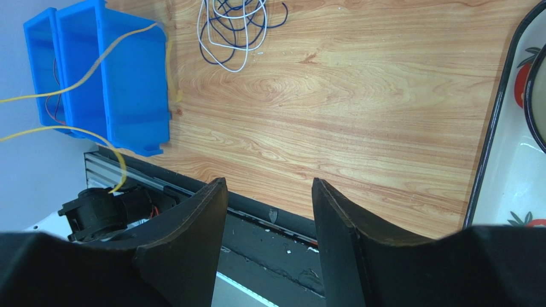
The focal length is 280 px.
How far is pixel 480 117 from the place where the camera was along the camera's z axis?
0.804ft

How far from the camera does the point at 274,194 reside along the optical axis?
0.394m

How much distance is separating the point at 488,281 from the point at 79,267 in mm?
56

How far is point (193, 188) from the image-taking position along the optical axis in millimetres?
508

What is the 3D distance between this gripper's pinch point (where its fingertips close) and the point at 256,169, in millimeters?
258

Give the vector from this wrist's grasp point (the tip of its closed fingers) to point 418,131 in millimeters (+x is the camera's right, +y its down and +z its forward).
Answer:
(151, -38, 126)

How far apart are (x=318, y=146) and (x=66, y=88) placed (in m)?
0.452

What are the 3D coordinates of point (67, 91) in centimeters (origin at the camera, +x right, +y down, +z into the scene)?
(-35.8, -10.8, 48.2)

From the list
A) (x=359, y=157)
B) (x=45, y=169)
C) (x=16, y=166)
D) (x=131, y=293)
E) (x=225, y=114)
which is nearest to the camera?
(x=131, y=293)

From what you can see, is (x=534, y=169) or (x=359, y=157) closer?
(x=534, y=169)

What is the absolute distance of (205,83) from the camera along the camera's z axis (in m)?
0.438

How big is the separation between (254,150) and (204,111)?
115 millimetres

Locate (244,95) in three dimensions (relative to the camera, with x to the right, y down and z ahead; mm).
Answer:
(-36, -82, 396)

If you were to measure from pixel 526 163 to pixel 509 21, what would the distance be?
119mm

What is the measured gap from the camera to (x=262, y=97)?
380mm

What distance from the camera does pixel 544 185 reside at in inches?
8.86

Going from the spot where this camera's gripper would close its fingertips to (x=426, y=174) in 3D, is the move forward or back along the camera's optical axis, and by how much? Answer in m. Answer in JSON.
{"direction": "forward", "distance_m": 0.128}

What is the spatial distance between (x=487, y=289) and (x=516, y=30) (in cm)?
26.9

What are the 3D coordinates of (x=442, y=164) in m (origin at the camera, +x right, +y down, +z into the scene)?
(0.170, 0.012, 0.268)

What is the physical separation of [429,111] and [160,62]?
0.422m

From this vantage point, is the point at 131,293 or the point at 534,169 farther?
the point at 534,169

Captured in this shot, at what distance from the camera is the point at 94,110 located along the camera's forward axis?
52.3 centimetres

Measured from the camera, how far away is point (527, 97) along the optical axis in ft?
0.575

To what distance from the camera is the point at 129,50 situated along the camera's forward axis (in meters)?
0.426

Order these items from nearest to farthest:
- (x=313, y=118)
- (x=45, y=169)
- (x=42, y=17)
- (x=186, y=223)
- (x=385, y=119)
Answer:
(x=186, y=223), (x=385, y=119), (x=313, y=118), (x=42, y=17), (x=45, y=169)

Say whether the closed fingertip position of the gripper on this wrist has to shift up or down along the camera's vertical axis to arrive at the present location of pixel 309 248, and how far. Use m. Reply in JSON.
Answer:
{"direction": "down", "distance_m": 0.113}

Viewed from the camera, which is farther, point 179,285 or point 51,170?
point 51,170
